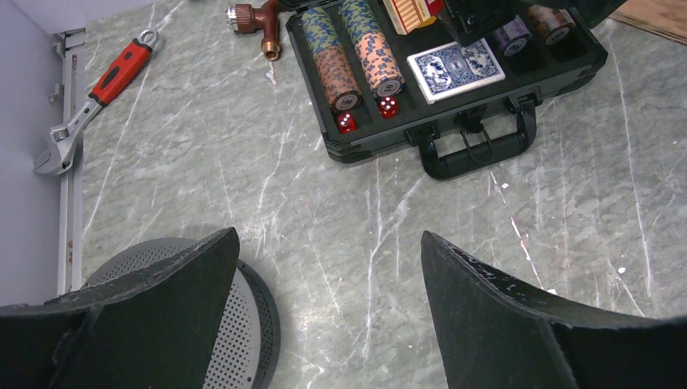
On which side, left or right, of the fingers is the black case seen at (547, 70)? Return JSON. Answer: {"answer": "right"}
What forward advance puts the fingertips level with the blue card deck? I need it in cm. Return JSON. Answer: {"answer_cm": 27.9}
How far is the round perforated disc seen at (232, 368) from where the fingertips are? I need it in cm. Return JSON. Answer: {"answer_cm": 22.1}
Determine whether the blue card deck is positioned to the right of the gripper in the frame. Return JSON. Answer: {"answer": true}
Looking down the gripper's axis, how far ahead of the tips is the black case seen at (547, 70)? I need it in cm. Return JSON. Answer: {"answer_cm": 27.5}
